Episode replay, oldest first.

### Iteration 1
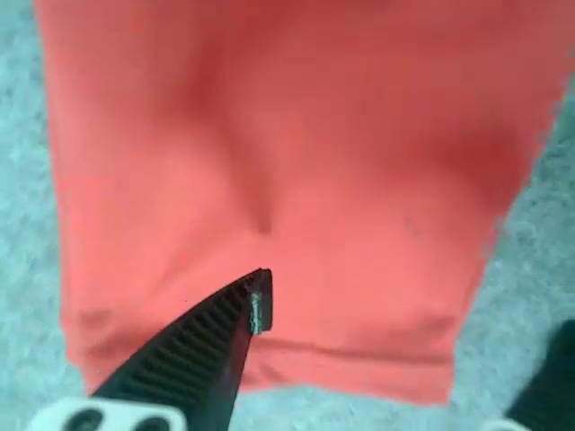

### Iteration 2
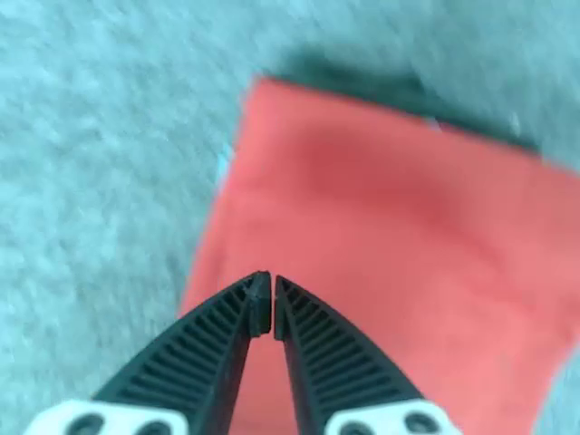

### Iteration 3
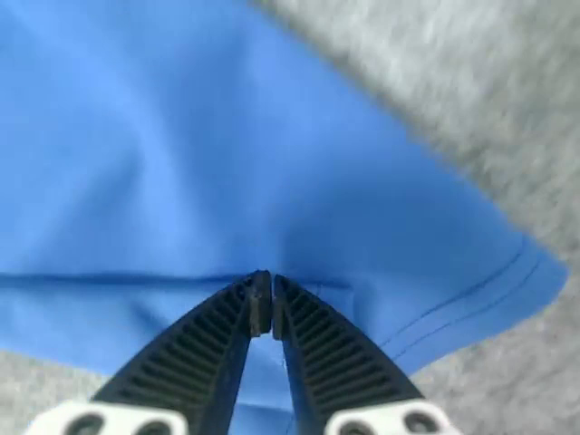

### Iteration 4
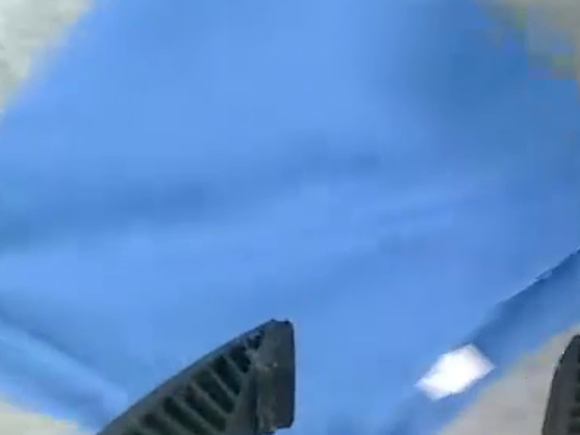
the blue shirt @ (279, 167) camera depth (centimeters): 21.0
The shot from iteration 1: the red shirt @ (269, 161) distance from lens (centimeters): 14.7
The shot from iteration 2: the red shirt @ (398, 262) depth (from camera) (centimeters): 21.2
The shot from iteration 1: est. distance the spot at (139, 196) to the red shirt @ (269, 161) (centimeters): 5.1
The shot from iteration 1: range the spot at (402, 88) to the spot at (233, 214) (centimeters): 7.6
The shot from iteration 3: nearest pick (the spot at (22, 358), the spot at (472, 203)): spot at (472, 203)
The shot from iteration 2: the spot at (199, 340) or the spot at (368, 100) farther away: spot at (368, 100)
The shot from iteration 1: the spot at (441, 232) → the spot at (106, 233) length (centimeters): 13.2
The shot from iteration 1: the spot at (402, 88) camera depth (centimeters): 13.5
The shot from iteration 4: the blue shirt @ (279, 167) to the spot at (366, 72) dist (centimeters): 3.7
